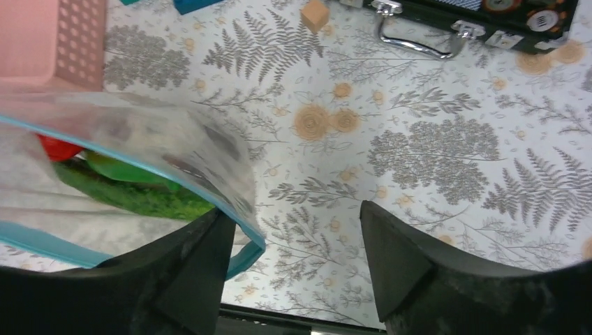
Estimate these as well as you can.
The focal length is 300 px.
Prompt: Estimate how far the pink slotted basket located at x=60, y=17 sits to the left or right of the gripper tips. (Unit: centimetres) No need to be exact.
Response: It comes to 26 centimetres to the left.

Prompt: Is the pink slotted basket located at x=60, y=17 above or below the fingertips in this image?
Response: In the image, the pink slotted basket located at x=60, y=17 is above the fingertips.

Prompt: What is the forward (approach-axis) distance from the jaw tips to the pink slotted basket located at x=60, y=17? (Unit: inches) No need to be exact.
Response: I'd say 10 inches.

